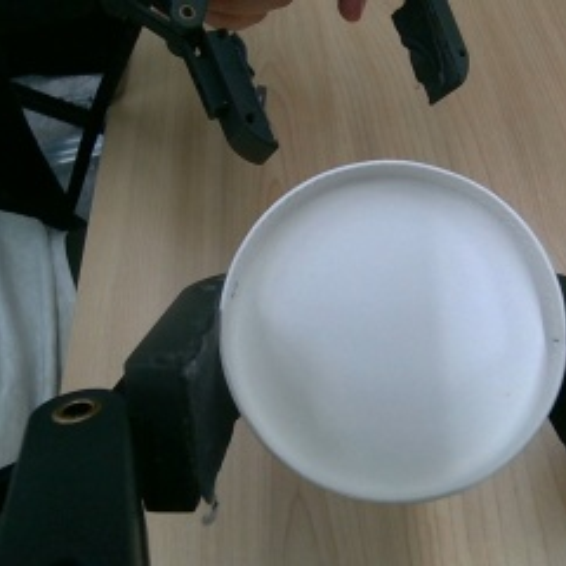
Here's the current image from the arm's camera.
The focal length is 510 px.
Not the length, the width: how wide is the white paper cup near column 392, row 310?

5.4cm

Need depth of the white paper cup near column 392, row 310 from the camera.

8.3cm

